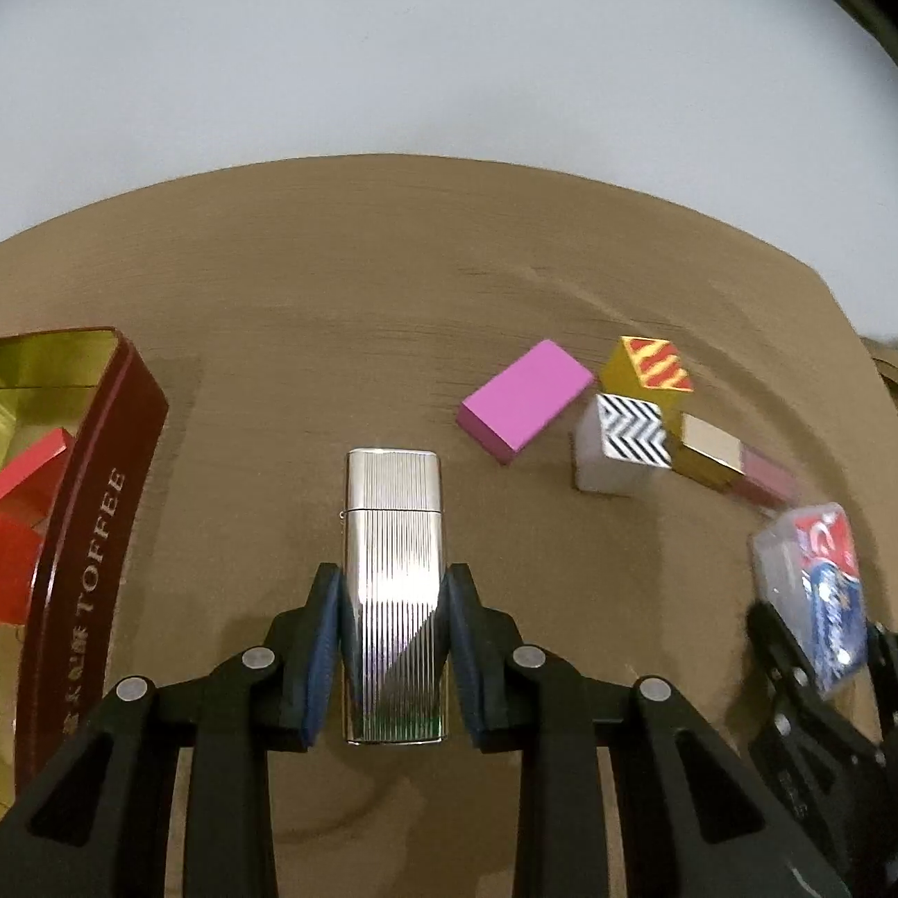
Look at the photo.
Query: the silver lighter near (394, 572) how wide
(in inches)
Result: 1.0 in
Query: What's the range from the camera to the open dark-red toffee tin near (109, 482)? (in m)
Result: 0.145 m
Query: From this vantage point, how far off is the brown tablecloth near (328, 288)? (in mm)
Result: 229 mm
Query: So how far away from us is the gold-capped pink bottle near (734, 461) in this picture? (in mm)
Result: 163 mm
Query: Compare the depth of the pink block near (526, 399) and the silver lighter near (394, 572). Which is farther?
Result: the pink block
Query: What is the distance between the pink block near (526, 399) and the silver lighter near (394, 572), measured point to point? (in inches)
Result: 4.0 in
